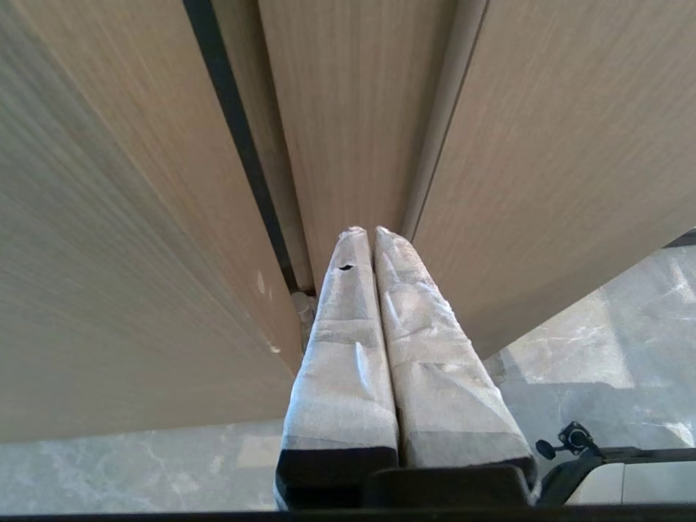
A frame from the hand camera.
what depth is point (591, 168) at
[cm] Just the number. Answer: 20.1
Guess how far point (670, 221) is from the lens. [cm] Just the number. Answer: 27.6
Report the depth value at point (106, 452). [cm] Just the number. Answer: 68.0
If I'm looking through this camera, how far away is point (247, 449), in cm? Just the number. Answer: 67.5
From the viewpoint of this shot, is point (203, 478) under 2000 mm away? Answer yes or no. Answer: Yes.
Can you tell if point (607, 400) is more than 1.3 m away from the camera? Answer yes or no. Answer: No.
